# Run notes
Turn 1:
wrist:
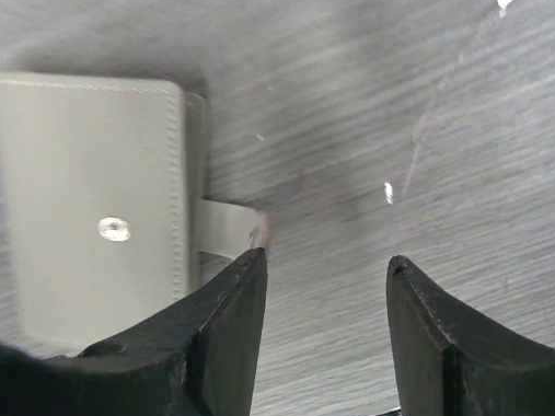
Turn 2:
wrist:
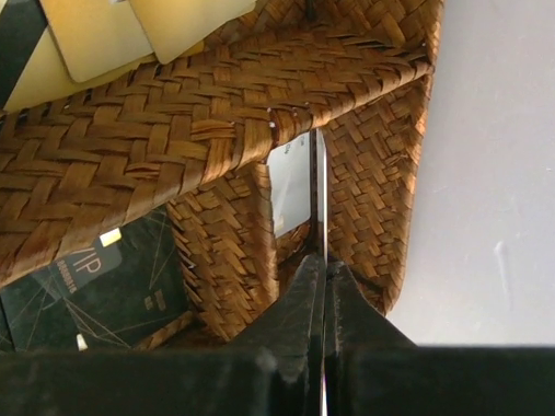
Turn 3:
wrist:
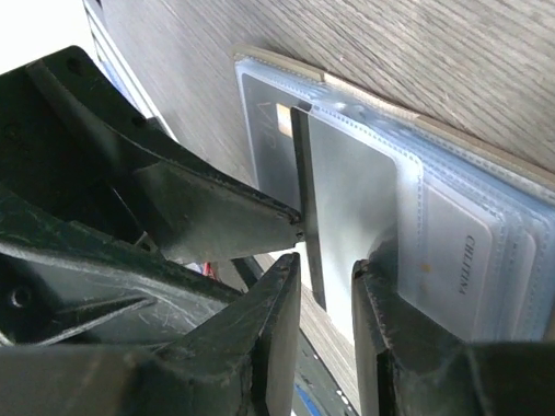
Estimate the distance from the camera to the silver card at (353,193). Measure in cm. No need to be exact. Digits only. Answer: 14
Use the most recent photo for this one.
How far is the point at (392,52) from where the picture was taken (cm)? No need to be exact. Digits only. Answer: 12
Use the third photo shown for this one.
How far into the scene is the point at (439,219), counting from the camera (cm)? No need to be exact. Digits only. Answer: 11
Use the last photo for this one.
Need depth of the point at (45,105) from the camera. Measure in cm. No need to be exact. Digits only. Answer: 19
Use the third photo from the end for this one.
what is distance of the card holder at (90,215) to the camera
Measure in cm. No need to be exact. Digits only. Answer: 18
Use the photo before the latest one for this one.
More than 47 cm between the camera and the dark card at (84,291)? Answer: nope
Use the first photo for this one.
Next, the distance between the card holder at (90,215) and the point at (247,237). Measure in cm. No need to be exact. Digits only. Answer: 6
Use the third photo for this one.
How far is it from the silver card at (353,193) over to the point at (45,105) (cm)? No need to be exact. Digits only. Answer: 13
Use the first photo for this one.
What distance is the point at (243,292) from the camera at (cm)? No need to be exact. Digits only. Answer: 11
